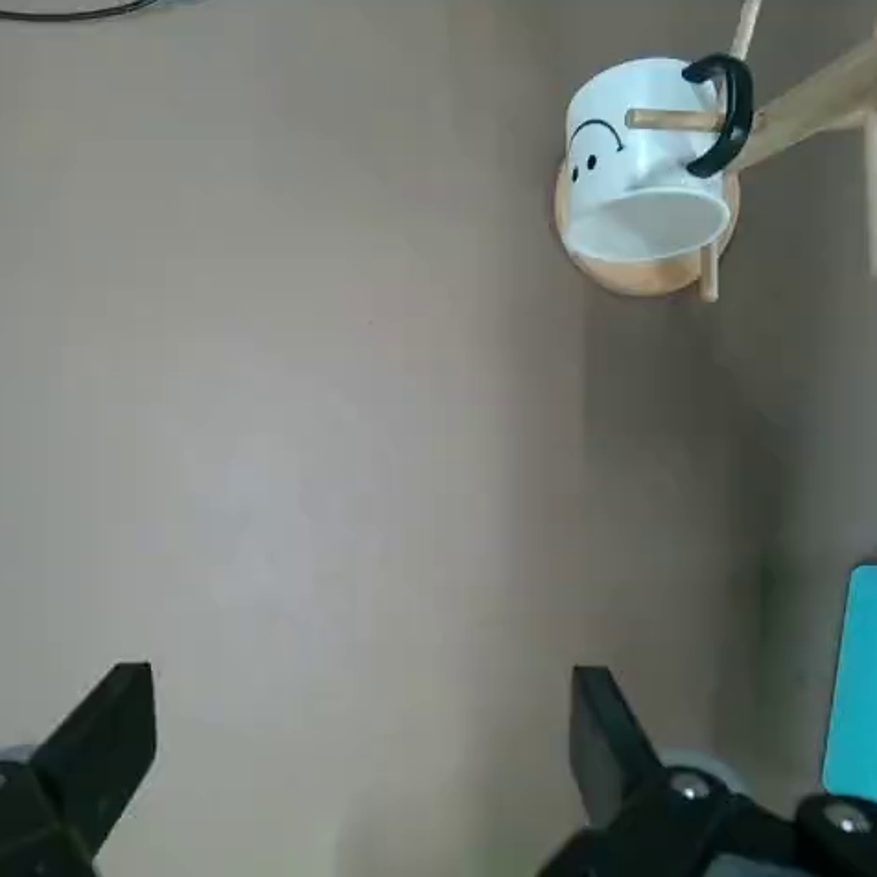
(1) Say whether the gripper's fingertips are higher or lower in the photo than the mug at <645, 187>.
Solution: Lower
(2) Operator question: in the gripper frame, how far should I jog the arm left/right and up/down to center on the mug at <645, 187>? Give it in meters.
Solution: Right: 0.138 meters, up: 0.163 meters
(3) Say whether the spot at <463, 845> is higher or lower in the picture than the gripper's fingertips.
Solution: Lower
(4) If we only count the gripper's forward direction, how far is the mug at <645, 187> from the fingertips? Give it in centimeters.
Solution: 26.5 centimeters
